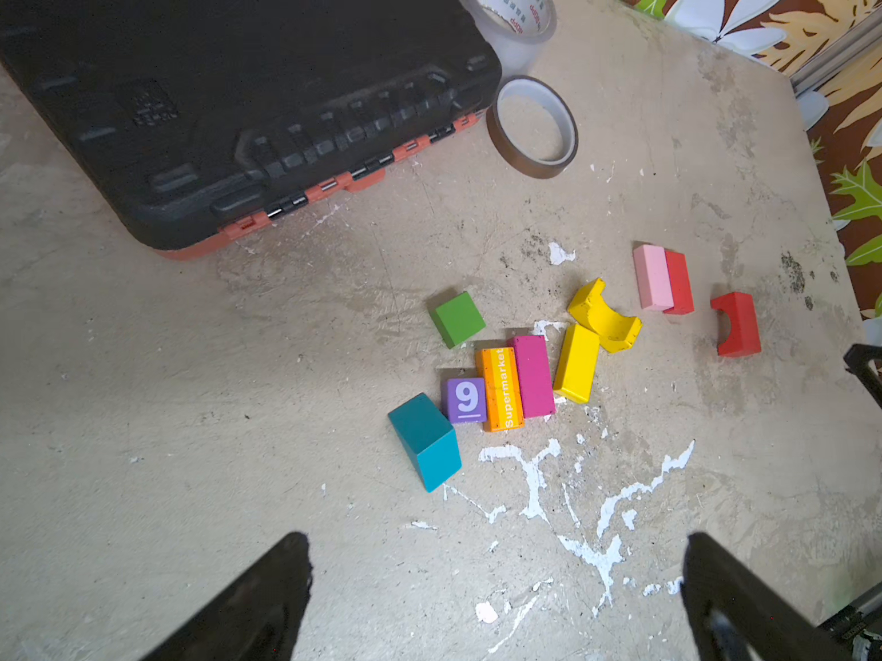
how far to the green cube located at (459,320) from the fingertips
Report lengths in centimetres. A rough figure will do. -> 21
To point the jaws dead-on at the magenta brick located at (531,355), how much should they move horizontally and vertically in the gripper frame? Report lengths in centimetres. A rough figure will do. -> 3 right, then 6 down
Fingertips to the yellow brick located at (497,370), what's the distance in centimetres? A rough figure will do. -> 20
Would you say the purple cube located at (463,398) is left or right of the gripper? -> left
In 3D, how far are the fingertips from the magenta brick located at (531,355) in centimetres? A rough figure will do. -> 22
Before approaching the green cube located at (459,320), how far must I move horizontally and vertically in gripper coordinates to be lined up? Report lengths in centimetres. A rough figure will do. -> 3 left, then 3 down
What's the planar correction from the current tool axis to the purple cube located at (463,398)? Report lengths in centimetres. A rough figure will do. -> 2 left, then 7 down
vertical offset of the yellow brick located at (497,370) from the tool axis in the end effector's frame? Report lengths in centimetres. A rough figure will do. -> 6 down
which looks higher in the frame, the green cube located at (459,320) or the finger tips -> the green cube located at (459,320)
